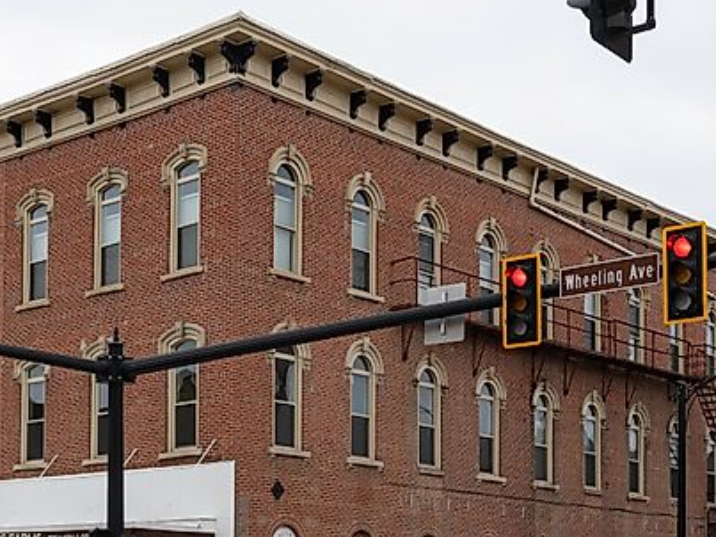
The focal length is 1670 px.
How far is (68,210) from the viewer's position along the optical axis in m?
37.0

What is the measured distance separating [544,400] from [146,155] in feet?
41.8

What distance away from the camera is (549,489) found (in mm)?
41804

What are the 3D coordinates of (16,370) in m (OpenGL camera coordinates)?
(-7.77, -2.32, -37.70)

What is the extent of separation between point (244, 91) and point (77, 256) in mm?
5916

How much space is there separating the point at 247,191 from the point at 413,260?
5.39 meters

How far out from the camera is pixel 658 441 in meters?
47.0

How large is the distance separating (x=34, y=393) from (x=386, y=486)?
27.2ft

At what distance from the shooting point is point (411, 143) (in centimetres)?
3802

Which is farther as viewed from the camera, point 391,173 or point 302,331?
point 391,173

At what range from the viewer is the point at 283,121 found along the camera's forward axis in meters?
34.5

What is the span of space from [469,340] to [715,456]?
13.8 meters

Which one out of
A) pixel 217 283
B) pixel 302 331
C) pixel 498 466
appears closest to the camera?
pixel 302 331

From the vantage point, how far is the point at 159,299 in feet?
113

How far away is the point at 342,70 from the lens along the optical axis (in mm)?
35370

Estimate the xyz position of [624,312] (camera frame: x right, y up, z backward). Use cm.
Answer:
(729, -120, -4643)

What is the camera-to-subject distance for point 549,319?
42.1m

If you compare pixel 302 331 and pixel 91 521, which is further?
pixel 91 521

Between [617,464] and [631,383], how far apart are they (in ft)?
7.80

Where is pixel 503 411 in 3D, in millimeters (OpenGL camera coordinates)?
(3492, -3437, -40362)

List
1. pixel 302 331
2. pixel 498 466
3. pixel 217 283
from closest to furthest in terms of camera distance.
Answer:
pixel 302 331 → pixel 217 283 → pixel 498 466

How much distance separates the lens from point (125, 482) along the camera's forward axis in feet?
112

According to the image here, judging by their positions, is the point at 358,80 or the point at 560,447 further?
the point at 560,447
